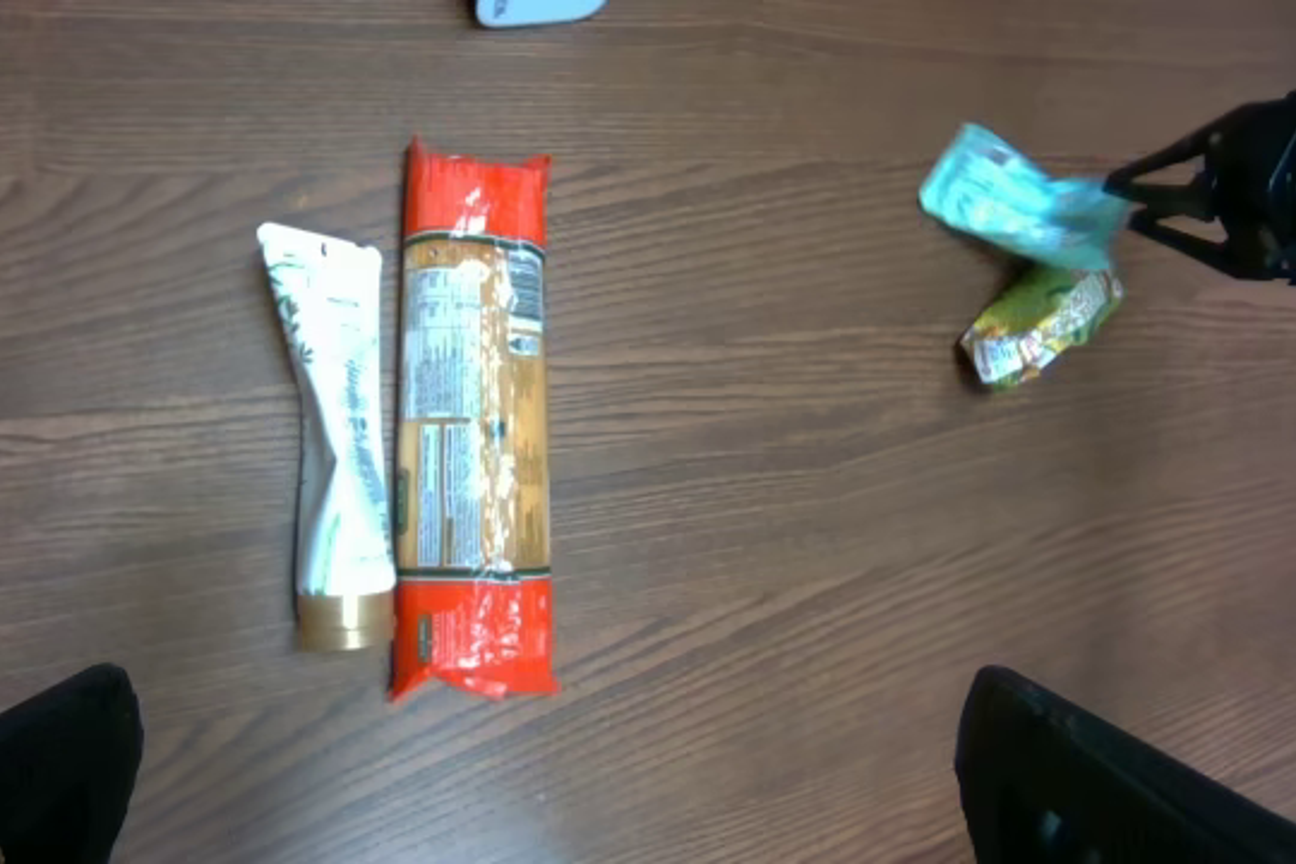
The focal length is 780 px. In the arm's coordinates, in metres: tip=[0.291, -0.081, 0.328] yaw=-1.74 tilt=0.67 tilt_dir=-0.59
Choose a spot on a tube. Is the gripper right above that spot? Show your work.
Tube: at (322, 267)
Where the gripper would land: (339, 591)
Offset right in the picture: about -0.015 m
Offset up in the picture: about 0.162 m
Picture right, in the arm's axes = (cos(yaw), sin(yaw)) = (cos(-1.74), sin(-1.74)) = (-0.168, -0.986)
Picture up, in the arm's axes = (-sin(yaw), cos(yaw)) = (0.986, -0.168)
Move = offset right * picture right + offset up * picture up = -0.015 * (-0.168, -0.986) + 0.162 * (0.986, -0.168) = (0.162, -0.012) m
New position = tip + move = (0.291, -0.081) + (0.162, -0.012) = (0.453, -0.093) m
Distance to move = sqrt(0.162^2 + (-0.012)^2) = 0.162 m
Lined up (within 0.02 m)? 0.162 >= 0.02, so no
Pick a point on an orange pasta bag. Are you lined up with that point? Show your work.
Orange pasta bag: at (471, 476)
Where the gripper would land: (339, 591)
Offset right in the picture: about 0.065 m
Offset up in the picture: about 0.058 m
Picture right, in the arm's axes = (cos(yaw), sin(yaw)) = (cos(-1.74), sin(-1.74)) = (-0.168, -0.986)
Picture up, in the arm's axes = (-sin(yaw), cos(yaw)) = (0.986, -0.168)
Move = offset right * picture right + offset up * picture up = 0.065 * (-0.168, -0.986) + 0.058 * (0.986, -0.168) = (0.046, -0.074) m
New position = tip + move = (0.291, -0.081) + (0.046, -0.074) = (0.337, -0.155) m
Distance to move = sqrt(0.046^2 + (-0.074)^2) = 0.087 m
Lined up (within 0.02 m)? 0.087 >= 0.02, so no
